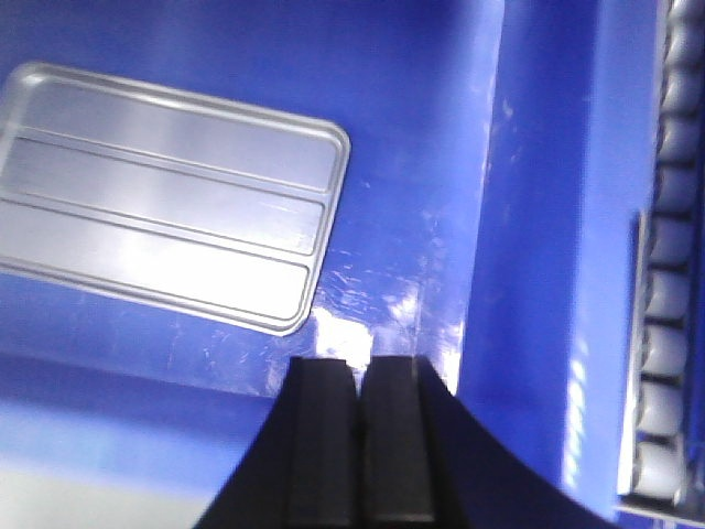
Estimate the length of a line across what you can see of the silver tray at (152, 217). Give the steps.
True span ≈ 14.6 cm
Edges: (133, 299), (183, 91)
Apparent span = √((183 - 133)² + (299 - 91)²) = 214 px
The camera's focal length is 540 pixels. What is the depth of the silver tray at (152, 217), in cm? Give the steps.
Distance from the camera = focal length · true span / apparent span = 540 · 14.6 / 214 = 36.8 cm
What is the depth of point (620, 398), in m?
0.174
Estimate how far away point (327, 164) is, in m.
0.367
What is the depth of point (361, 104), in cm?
37.8
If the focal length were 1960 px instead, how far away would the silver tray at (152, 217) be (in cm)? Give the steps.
Distance from the camera = focal length · true span / apparent span = 1960 · 14.6 / 214 = 133.7 cm
